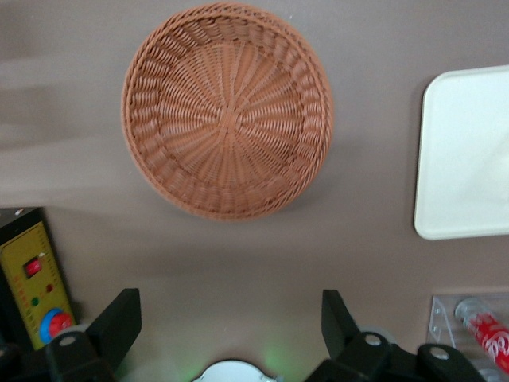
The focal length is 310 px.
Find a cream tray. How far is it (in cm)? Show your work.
Position in the image: (465, 155)
Edges: (461, 71), (461, 237)
Size in pixels = 237 - 71 = 166 px
Real size ≈ 26.9 cm
Distance from the camera = focal length · real size / size in pixels = 310 · 26.9 / 166 = 50.2 cm
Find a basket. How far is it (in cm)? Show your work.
Position in the image: (227, 111)
Edges: (122, 111), (332, 111)
Size in pixels = 332 - 122 = 210 px
Real size ≈ 28.6 cm
Distance from the camera = focal length · real size / size in pixels = 310 · 28.6 / 210 = 42.2 cm
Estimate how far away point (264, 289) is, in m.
0.581
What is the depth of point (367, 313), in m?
0.591
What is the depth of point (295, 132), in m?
0.465
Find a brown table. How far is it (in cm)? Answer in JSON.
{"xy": [374, 104], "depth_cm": 46.2}
